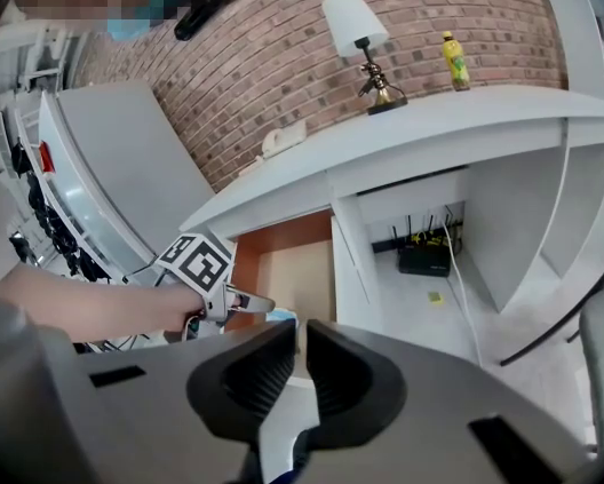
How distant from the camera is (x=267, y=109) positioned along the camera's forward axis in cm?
64.1

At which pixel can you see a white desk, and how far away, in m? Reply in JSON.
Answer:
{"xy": [424, 129], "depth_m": 0.148}

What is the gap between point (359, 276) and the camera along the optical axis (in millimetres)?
422

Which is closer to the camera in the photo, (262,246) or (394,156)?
(394,156)

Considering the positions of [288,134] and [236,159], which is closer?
[288,134]

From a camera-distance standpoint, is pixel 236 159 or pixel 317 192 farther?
pixel 236 159

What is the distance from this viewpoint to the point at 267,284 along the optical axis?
0.48 meters

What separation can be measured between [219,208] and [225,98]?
721mm

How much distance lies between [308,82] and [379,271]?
38.26 inches

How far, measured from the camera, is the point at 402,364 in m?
0.06

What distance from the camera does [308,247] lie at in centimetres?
46.6

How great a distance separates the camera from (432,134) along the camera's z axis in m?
0.14

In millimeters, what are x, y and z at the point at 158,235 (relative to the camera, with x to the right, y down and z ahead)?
(-582, -23, 583)

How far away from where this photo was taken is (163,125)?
62.3 centimetres

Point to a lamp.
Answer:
(357,39)

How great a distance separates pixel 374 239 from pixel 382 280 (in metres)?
0.23

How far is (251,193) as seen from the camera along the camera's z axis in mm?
252

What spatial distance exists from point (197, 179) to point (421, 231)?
1.24 metres

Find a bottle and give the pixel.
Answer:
(454, 61)

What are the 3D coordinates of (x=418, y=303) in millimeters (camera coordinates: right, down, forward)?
(528, 286, 681)

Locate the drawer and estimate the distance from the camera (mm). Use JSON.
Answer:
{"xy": [301, 256], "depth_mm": 465}
